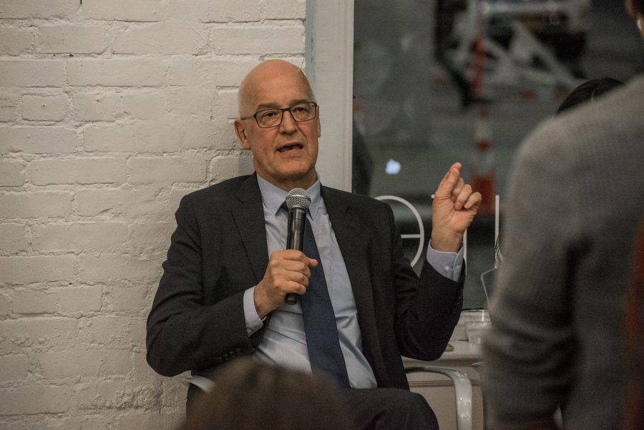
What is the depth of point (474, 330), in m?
5.898
